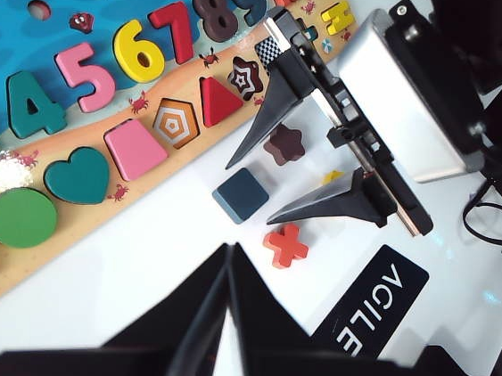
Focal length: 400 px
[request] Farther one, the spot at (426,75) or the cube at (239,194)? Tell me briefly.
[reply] The cube at (239,194) is further away.
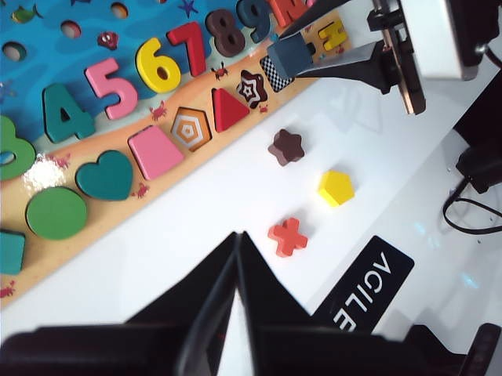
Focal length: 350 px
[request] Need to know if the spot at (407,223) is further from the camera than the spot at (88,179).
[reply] Yes
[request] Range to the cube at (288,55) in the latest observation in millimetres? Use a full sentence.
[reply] The cube at (288,55) in the latest observation sits about 288 millimetres away.
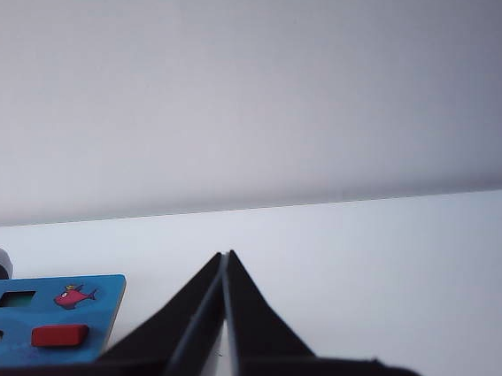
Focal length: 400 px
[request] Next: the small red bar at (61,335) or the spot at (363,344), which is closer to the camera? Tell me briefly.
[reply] The small red bar at (61,335) is closer.
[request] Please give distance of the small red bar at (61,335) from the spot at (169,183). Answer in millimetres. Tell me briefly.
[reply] ~361 millimetres
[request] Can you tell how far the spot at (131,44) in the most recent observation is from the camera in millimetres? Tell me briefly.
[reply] I'd estimate 540 millimetres.
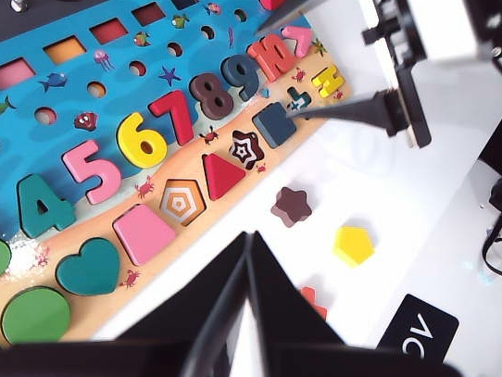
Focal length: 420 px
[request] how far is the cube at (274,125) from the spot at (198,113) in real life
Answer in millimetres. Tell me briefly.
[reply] Close to 77 millimetres.
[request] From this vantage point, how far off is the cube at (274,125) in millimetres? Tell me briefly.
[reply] Estimated at 400 millimetres.
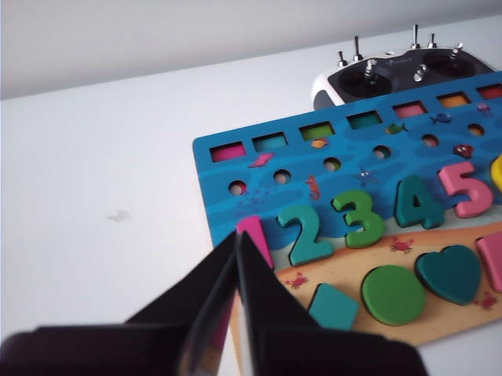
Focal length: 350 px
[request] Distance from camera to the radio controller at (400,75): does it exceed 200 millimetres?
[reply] Yes
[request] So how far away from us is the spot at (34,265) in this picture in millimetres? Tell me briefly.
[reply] It's about 303 millimetres away.
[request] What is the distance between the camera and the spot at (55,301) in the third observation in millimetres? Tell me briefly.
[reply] Depth: 295 millimetres.
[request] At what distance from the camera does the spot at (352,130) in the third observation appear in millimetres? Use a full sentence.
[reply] The camera is 572 millimetres from the spot at (352,130) in the third observation.
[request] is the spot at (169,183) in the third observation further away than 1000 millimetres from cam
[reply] No
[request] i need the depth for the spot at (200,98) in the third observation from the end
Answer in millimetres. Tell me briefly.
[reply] 562 millimetres.
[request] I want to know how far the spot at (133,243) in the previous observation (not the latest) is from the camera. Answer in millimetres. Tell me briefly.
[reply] The depth is 304 millimetres.
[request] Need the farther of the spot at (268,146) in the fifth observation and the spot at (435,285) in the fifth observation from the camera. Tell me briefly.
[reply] The spot at (268,146) in the fifth observation.
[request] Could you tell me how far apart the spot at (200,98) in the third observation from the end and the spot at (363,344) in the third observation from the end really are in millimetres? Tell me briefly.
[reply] Close to 379 millimetres.
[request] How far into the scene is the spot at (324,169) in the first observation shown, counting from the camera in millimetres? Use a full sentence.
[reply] The spot at (324,169) in the first observation shown sits about 385 millimetres away.
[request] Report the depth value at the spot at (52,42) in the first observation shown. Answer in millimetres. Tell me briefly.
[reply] Roughly 266 millimetres from the viewpoint.
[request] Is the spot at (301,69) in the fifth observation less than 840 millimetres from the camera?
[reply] Yes
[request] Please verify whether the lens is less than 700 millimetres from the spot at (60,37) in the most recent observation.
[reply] Yes
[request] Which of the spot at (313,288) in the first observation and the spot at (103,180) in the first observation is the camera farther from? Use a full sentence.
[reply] The farther one is the spot at (313,288) in the first observation.
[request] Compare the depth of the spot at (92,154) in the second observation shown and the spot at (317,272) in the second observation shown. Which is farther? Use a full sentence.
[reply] That would be the spot at (317,272) in the second observation shown.
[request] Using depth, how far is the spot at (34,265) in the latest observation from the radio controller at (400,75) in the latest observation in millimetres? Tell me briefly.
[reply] approx 387 millimetres
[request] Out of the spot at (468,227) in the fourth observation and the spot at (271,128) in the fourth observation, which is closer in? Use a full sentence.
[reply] The spot at (271,128) in the fourth observation is closer to the camera.
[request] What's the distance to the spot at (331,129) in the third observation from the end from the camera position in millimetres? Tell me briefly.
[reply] Estimated at 572 millimetres.
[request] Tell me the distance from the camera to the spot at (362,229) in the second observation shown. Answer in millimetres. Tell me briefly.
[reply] Looks like 384 millimetres.
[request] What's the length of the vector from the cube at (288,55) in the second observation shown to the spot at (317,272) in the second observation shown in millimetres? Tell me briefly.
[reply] It's about 203 millimetres.
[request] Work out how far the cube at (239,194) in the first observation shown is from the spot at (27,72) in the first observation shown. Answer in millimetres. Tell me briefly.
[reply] My estimate is 153 millimetres.
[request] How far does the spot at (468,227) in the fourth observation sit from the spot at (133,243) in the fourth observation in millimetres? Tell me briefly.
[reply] Looks like 418 millimetres.
